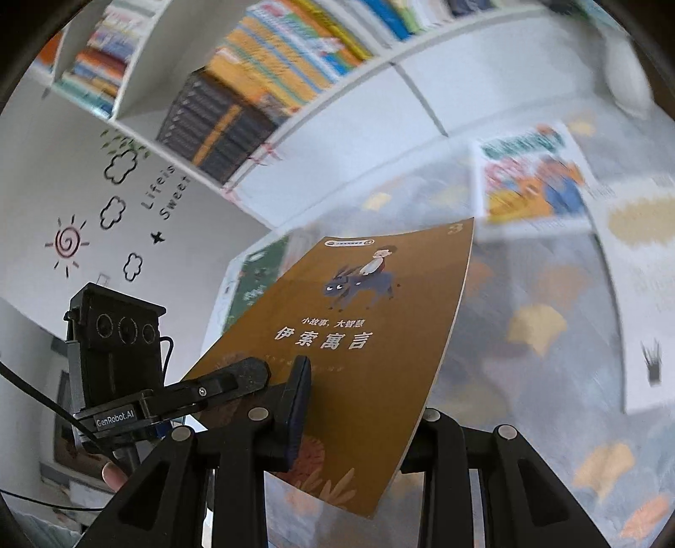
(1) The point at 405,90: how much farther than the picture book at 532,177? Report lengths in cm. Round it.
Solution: Close to 10 cm.
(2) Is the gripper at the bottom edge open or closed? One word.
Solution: Open
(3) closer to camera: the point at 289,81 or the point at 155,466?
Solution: Looks like the point at 155,466.
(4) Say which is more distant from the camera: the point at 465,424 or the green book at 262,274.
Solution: It's the green book at 262,274.
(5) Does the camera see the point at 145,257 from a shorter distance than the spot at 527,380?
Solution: No.
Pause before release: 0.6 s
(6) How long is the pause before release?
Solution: The pause before release is 0.6 s.
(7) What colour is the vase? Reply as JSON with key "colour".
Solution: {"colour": "white"}
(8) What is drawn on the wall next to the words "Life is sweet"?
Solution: Clouds and a sun
